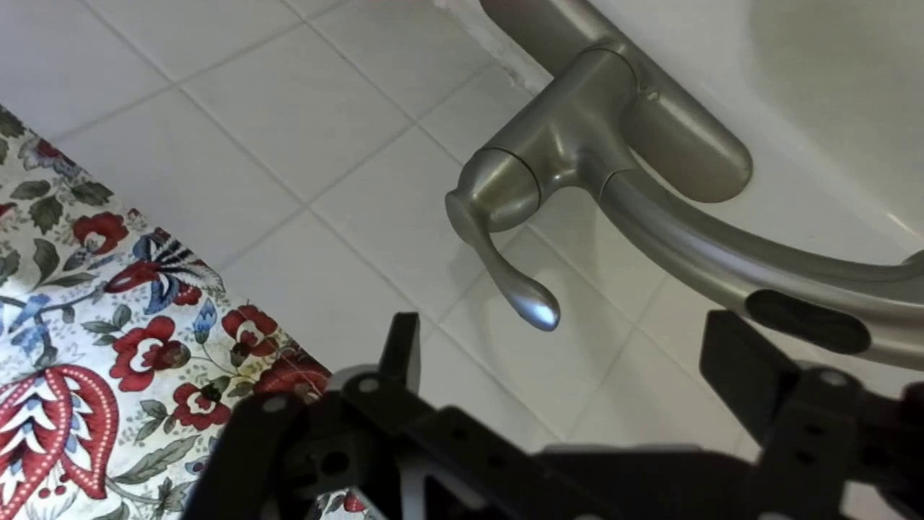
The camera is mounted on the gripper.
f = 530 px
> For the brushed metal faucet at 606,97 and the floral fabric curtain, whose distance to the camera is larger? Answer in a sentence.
From the camera's viewpoint, the farther of the brushed metal faucet at 606,97 and the floral fabric curtain is the brushed metal faucet.
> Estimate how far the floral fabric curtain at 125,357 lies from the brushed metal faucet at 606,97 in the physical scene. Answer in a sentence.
The actual distance between the brushed metal faucet at 606,97 and the floral fabric curtain at 125,357 is close to 297 millimetres.
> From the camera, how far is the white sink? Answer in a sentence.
The camera is separated from the white sink by 330 millimetres.
